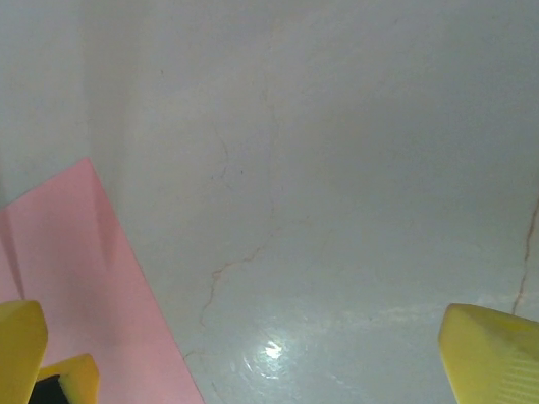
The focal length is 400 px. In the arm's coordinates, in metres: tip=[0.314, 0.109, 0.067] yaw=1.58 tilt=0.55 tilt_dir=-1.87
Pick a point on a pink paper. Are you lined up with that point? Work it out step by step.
Pink paper: at (54, 249)
Spot straight below the gripper: (321, 235)
Offset right in the image ≈ -0.155 m
Offset up in the image ≈ -0.048 m
Image right, in the arm's axes = (cos(yaw), sin(yaw)) = (cos(1.58), sin(1.58)) = (-0.009, 1.000)
Image up, in the arm's axes = (-sin(yaw), cos(yaw)) = (-1.000, -0.009)
Move = offset right × image right + offset up × image up = -0.155 × (-0.009, 1.000) + (-0.048) × (-1.000, -0.009) = (0.049, -0.155) m
Goal = tip + move = (0.314, 0.109) + (0.049, -0.155) = (0.363, -0.046) m
Length of the move = √(0.049² + (-0.155)²) = 0.163 m
Lined up (within 0.02 m)? 0.163 ≥ 0.02, so no
